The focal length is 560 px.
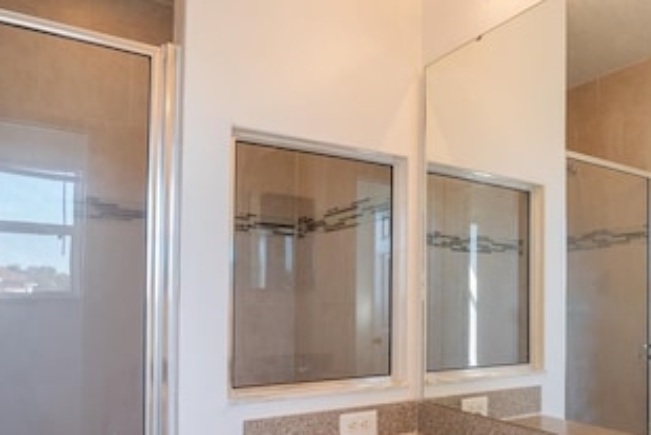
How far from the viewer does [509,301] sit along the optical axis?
1.55 meters

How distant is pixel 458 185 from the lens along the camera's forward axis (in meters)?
1.76

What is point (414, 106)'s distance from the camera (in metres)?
1.89

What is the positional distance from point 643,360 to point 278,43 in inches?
51.1

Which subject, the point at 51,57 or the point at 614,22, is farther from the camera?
the point at 51,57

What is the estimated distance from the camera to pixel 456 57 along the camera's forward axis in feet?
5.87

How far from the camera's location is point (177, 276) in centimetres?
156

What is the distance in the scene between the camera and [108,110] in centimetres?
190

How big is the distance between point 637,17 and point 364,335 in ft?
3.87

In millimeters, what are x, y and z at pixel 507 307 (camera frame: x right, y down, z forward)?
(536, 265, 1550)

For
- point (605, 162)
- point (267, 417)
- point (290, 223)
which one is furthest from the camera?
point (290, 223)

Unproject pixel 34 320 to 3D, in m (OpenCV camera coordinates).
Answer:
(-0.93, 0.36, 2.05)

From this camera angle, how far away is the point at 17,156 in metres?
2.04

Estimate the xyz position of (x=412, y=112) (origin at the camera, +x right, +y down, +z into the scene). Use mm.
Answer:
(302, -338, 1885)

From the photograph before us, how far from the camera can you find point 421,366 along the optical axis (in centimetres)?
174

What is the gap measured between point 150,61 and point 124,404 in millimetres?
993

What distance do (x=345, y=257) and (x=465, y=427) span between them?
2.22ft

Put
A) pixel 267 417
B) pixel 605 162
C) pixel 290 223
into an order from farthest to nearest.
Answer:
pixel 290 223 → pixel 267 417 → pixel 605 162

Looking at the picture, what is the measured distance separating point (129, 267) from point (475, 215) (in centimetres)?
106

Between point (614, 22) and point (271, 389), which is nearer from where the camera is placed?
point (614, 22)

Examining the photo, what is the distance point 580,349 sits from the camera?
1277mm

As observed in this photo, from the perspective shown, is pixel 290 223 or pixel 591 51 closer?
pixel 591 51

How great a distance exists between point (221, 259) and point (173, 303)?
167mm
